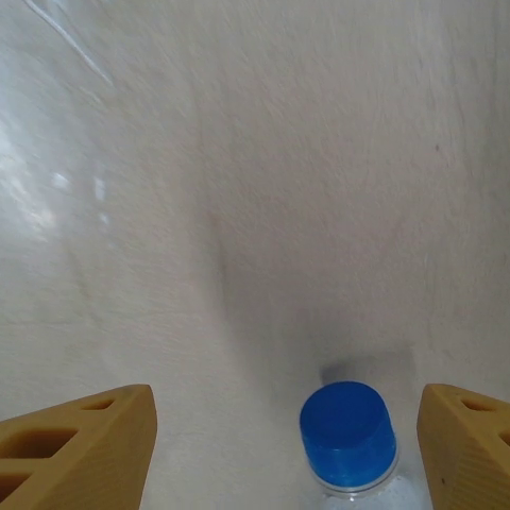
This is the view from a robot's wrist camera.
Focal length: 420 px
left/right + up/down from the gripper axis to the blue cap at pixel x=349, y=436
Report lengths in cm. right: 1.9, then down: 3.8
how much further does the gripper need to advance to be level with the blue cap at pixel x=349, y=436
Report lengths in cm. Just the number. 2.3
